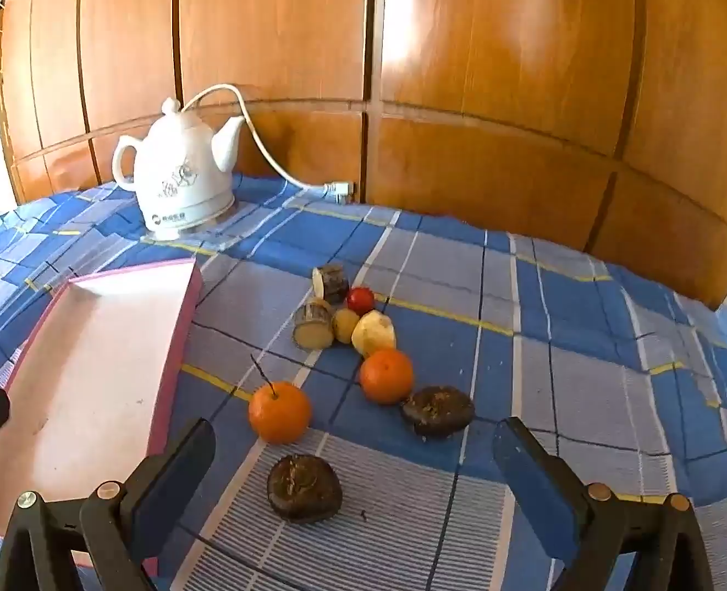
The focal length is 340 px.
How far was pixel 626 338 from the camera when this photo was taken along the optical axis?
0.310m

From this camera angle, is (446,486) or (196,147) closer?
(446,486)

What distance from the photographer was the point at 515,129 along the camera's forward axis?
0.411 metres

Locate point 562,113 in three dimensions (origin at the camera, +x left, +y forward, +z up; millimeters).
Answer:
(-283, 370, 264)

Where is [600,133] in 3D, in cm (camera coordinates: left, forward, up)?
(-34.6, 36.3, 24.2)

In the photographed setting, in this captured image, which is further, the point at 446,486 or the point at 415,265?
the point at 415,265

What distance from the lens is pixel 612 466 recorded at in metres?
0.192

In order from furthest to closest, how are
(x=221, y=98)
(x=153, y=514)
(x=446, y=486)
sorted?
(x=221, y=98) → (x=446, y=486) → (x=153, y=514)

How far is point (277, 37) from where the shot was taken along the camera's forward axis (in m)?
0.411

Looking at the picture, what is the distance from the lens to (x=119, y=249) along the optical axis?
1.315 feet

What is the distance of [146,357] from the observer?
24.9cm

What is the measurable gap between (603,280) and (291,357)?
0.418 metres

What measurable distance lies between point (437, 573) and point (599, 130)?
54.9 centimetres

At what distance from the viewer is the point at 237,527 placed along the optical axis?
0.511 feet

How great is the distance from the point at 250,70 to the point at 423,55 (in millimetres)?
284

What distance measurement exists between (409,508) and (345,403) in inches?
3.62

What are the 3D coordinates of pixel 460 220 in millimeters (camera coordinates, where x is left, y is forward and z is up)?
(-151, 506, 117)

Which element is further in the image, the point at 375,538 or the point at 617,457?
the point at 617,457

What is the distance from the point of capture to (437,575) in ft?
0.462

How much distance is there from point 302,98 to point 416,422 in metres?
0.498

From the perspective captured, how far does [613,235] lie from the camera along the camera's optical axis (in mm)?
439

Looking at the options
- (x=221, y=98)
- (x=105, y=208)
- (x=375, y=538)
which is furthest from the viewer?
(x=105, y=208)

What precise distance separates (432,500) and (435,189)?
0.442 metres
